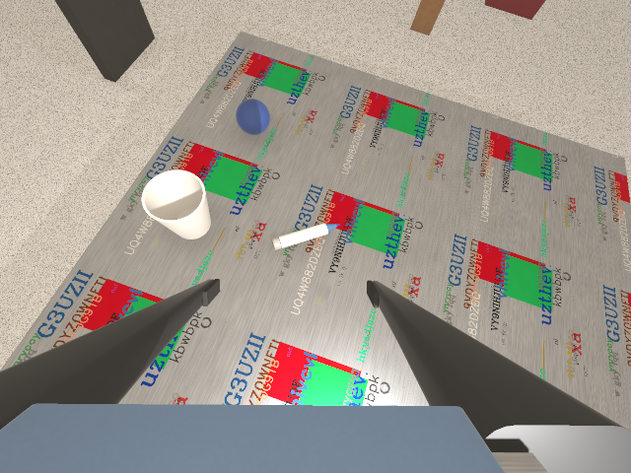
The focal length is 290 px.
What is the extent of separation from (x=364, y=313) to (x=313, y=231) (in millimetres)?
139

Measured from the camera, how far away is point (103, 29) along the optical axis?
1446 millimetres

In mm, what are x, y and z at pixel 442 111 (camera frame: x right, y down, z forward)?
(251, -247, 581)

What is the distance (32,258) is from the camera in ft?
4.01

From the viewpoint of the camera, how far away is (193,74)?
5.596 ft

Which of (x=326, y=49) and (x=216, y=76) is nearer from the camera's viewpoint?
(x=216, y=76)

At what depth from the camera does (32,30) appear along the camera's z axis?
1.71 m

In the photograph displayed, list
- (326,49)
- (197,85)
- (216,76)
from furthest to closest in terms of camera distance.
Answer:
1. (326,49)
2. (197,85)
3. (216,76)

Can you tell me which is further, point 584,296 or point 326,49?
point 326,49

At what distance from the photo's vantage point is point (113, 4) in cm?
145.7

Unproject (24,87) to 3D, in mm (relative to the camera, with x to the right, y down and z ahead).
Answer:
(-1539, -789, 1548)

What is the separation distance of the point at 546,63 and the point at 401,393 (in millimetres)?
2714

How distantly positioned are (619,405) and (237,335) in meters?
0.53

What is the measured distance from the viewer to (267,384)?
14.44 inches

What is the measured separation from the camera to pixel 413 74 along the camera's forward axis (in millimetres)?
1902

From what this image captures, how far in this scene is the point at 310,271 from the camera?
1.406 feet

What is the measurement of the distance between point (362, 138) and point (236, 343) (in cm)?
40.0

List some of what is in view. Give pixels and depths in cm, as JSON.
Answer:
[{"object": "cup", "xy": [177, 203], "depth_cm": 42.2}, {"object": "ball", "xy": [252, 116], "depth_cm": 46.4}, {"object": "marker", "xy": [303, 236], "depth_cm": 43.0}]
